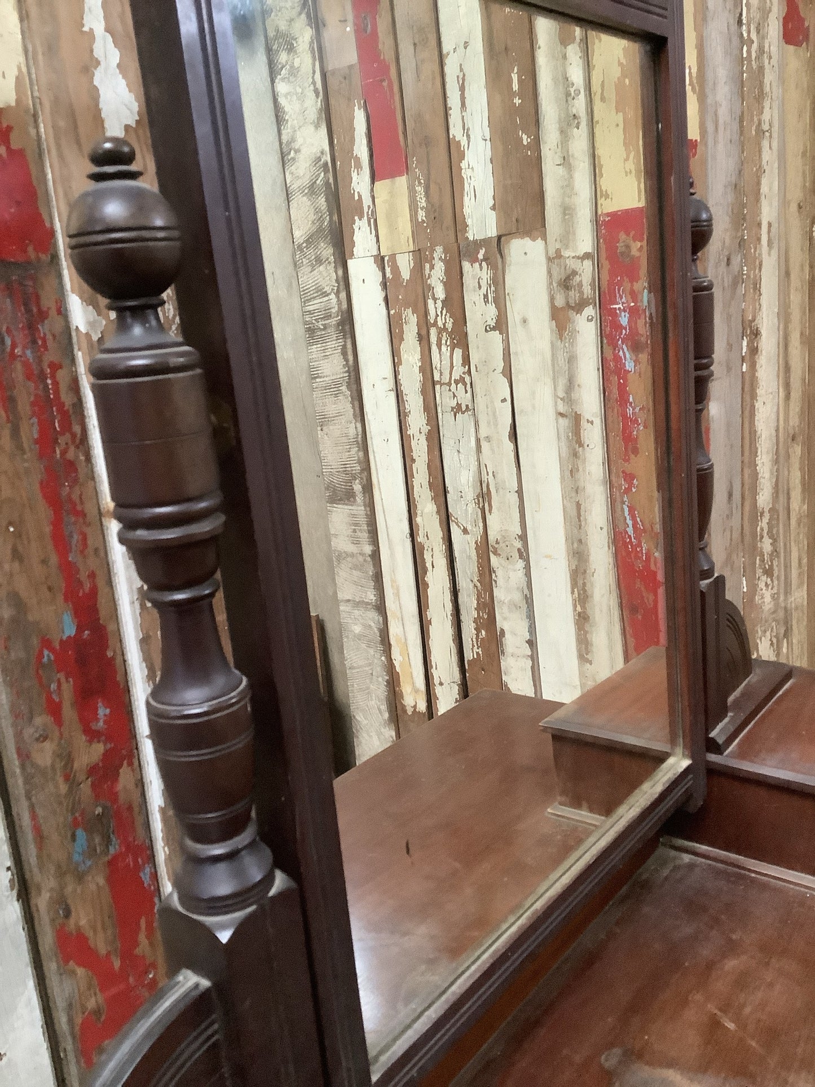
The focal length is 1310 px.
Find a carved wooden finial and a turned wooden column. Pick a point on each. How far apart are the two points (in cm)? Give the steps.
Carved wooden finial: pixel (171, 528), depth ≈ 71.9 cm
Turned wooden column: pixel (703, 371), depth ≈ 110.8 cm
Gap across the image ≈ 40.6 cm
Depth gap = 110.8 - 71.9 = 38.9 cm
Distance = sqrt(gap across the image^2 + depth gap^2) = sqrt(40.6^2 + 38.9^2) = 56.2 cm
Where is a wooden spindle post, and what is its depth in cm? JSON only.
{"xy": [721, 612], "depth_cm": 116.5}
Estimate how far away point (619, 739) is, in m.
1.14
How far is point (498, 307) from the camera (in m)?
1.38
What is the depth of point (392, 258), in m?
1.34
